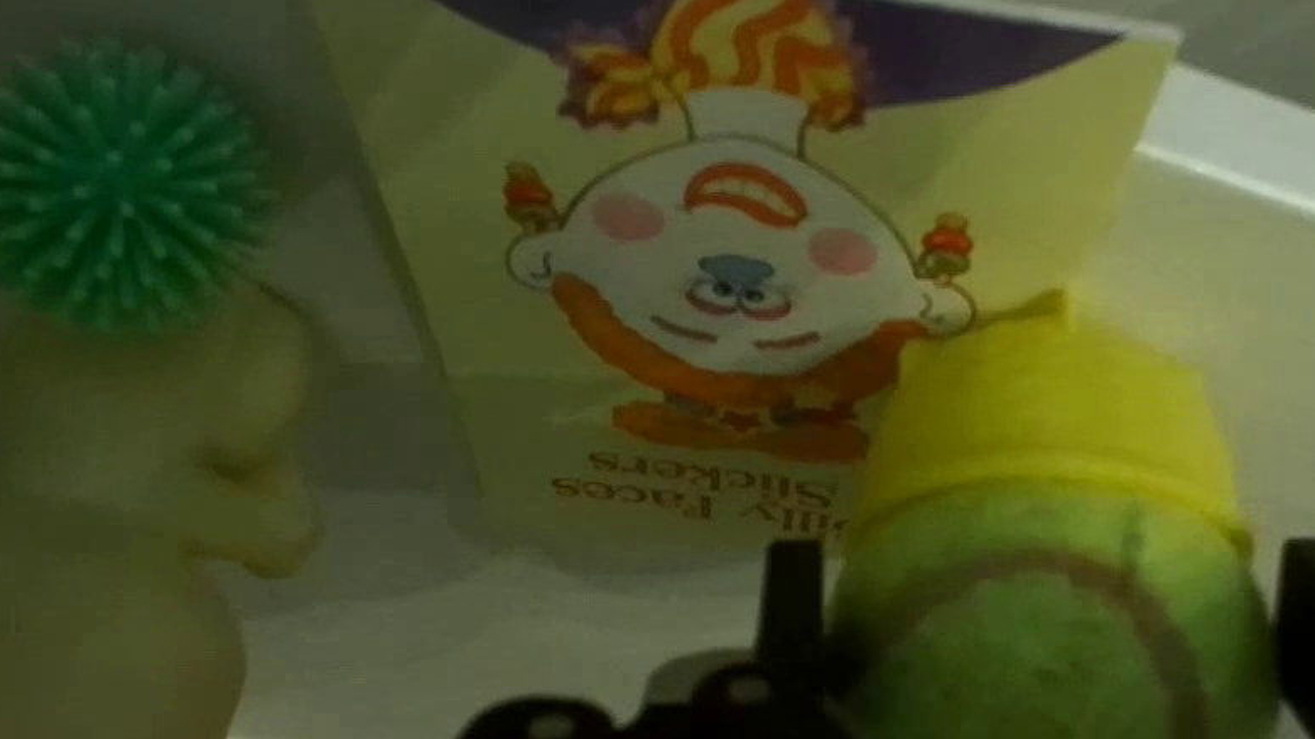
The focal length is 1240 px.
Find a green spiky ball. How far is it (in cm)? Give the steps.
Location: (117, 199)
Endpoints: (86, 327), (144, 49)
Size in pixels = sqrt((144 - 86)^2 + (327 - 49)^2) = 284 px
True size ≈ 3.7 cm
Depth = focal length * true size / size in pixels = 1240 * 3.7 / 284 = 16.2 cm
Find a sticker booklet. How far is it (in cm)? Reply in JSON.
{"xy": [731, 174], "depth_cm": 16.7}
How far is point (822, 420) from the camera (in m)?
0.219
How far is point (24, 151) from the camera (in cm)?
15.4
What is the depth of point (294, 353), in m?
0.206
